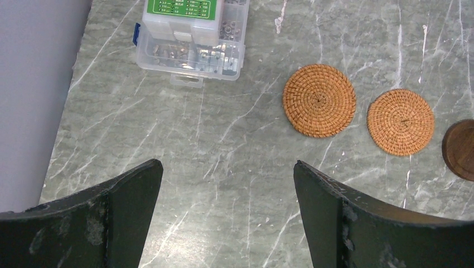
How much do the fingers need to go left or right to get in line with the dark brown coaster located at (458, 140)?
For the dark brown coaster located at (458, 140): 13.0 inches right.
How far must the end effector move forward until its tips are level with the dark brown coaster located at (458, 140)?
Still 5.4 inches.
